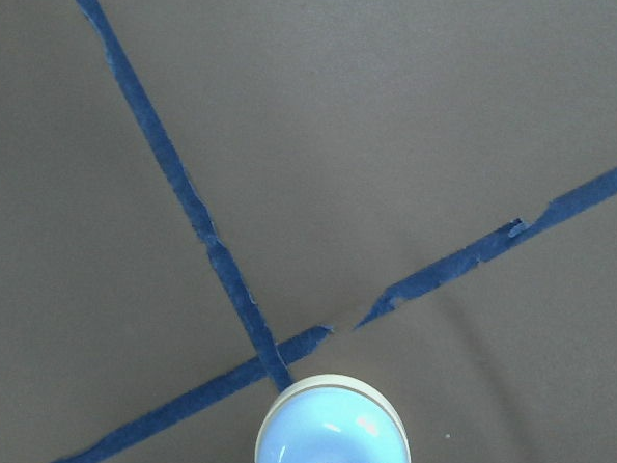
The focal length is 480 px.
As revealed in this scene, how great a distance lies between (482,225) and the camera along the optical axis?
0.211 meters

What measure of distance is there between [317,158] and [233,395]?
0.373 feet

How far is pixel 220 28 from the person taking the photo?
229mm

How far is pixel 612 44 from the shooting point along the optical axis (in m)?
0.212

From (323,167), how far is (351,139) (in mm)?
18

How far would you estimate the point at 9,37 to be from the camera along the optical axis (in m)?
0.239

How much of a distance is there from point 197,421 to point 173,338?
0.127 ft

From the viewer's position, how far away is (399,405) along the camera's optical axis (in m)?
0.208

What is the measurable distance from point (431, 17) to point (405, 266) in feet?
0.374

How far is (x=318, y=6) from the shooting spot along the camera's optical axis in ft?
0.739

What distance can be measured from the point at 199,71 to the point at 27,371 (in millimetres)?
165

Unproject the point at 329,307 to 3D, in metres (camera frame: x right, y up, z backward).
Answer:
(0.009, -0.034, -0.214)

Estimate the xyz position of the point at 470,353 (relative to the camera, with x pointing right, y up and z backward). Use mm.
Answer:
(70, -53, -207)

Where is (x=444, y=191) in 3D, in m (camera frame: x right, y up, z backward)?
(0.060, 0.018, -0.214)

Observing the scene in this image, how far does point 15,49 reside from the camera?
0.782 ft

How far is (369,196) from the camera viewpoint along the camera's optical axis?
0.216 meters

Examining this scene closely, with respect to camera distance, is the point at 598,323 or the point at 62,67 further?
the point at 62,67

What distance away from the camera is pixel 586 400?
202 millimetres

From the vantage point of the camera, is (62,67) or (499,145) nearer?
(499,145)

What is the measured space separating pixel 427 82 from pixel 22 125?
0.645 ft
